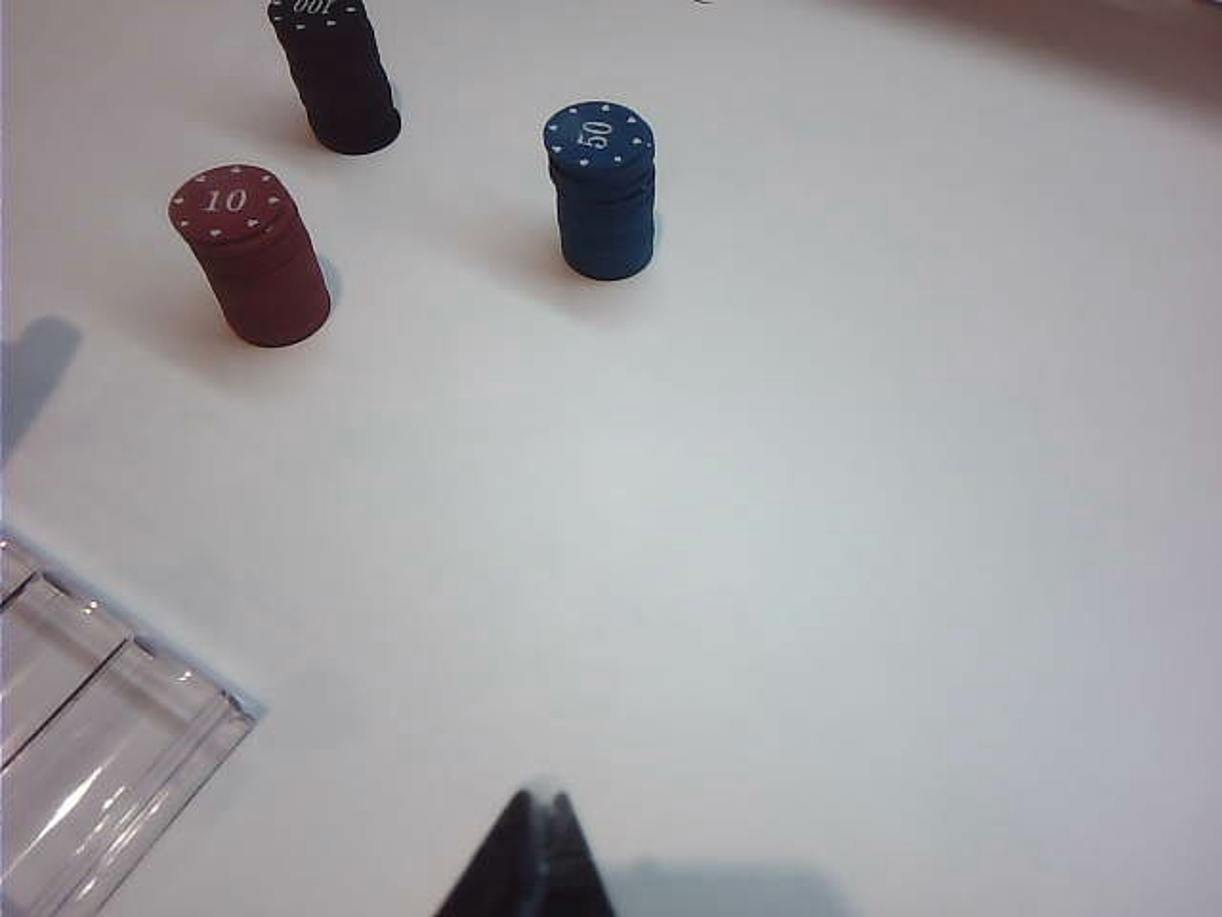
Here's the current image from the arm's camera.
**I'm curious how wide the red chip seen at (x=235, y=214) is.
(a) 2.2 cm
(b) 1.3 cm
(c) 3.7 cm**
c

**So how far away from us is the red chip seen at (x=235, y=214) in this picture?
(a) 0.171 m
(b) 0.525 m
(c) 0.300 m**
c

